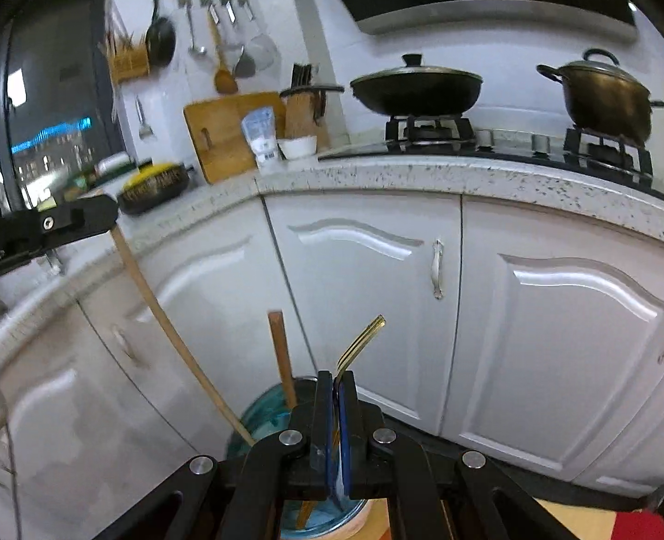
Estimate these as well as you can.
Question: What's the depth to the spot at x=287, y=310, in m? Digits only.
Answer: 0.785

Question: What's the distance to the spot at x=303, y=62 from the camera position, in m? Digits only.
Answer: 0.844

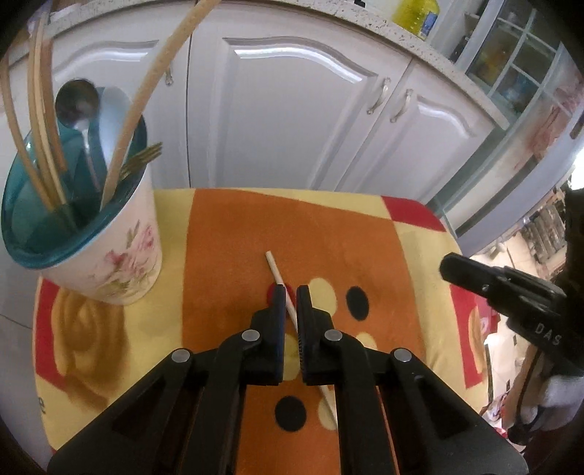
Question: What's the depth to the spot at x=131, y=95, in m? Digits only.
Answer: 0.319

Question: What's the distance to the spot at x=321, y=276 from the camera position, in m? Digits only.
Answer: 0.227

